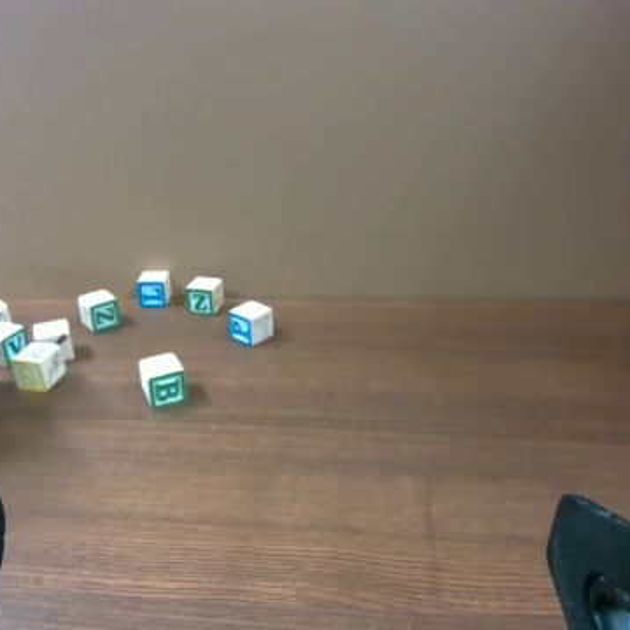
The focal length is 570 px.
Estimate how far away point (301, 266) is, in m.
0.62
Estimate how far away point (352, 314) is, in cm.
59.1
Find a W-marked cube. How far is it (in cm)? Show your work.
Pixel: (39, 361)
Endpoints: (32, 344), (45, 391)
Span in the image = √((45 - 32)² + (391 - 344)²) = 49 px
Actual span ≈ 4.1 cm
Distance from the camera = focal length × actual span / span in the image = 570 × 4.1 / 49 = 47.7 cm
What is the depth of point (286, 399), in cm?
45.4
